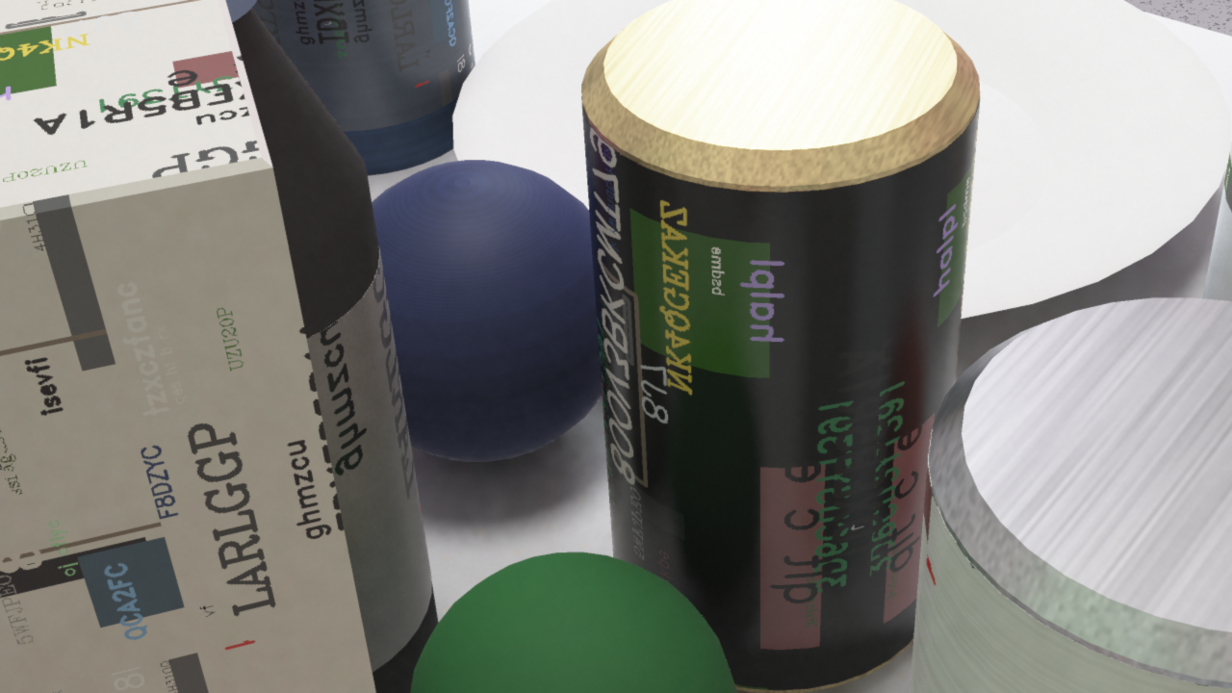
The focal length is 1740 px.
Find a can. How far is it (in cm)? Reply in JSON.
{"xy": [779, 313], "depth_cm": 27.8}
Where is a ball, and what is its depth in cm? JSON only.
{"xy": [489, 308], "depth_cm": 35.4}
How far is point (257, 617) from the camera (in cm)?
18.7
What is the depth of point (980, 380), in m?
0.24
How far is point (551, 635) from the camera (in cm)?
27.7
